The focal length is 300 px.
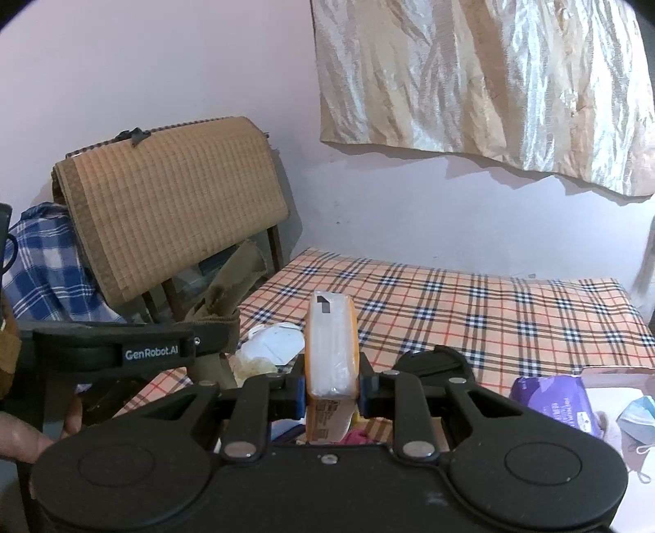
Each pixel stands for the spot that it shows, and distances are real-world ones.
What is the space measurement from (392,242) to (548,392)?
0.96 meters

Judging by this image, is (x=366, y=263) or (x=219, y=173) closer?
(x=366, y=263)

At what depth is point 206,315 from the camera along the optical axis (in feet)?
0.69

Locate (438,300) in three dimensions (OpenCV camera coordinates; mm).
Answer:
(213, 23, 569)

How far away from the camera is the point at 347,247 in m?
1.28

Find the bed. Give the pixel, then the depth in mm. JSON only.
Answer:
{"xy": [491, 312], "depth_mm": 510}

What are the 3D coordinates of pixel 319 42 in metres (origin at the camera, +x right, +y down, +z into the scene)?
(-0.035, -0.872, 0.829)

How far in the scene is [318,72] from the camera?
35.81 inches

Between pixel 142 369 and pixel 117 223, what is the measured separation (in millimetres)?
778

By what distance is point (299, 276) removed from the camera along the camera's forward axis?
71.7 centimetres

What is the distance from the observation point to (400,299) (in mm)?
586

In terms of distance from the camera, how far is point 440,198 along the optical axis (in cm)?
100.1

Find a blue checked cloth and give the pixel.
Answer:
[45,267]

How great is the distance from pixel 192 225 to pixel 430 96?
87.3cm

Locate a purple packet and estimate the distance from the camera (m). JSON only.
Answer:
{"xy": [553, 400], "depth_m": 0.245}

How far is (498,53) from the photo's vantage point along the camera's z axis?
617 millimetres

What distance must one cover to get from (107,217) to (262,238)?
2.759 feet

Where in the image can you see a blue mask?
[639,418]

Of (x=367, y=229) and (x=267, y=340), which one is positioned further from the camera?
(x=367, y=229)

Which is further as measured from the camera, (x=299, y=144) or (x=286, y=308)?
(x=299, y=144)

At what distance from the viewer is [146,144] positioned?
0.73m
